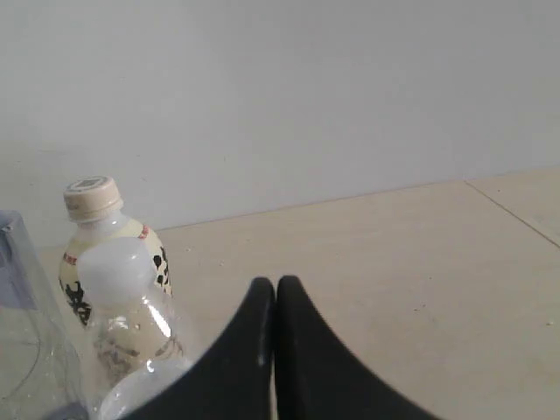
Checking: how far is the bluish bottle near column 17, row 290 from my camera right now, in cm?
Roughly 26.5 centimeters
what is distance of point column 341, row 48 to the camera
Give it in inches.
Roughly 23.3 inches
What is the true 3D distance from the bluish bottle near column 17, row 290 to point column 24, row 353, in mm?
Roughly 45 millimeters
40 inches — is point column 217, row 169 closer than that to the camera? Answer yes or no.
Yes
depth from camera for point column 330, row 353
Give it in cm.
Roughly 8.1 centimeters
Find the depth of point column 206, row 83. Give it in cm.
Roughly 59.7 centimeters
